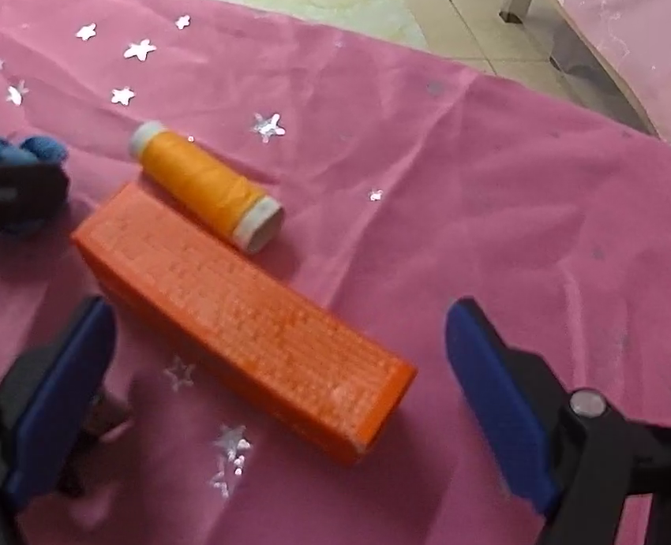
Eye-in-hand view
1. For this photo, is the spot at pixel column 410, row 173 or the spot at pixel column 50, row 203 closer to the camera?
The spot at pixel column 50, row 203.
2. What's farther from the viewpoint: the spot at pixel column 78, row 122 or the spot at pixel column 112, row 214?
The spot at pixel column 78, row 122.
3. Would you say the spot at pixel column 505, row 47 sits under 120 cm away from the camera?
Nope.
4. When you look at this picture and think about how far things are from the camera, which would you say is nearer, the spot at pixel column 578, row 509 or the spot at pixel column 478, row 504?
The spot at pixel column 578, row 509.
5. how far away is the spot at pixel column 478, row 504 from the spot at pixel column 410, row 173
11.0 cm.
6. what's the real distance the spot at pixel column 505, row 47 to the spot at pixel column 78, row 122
160.7 cm.
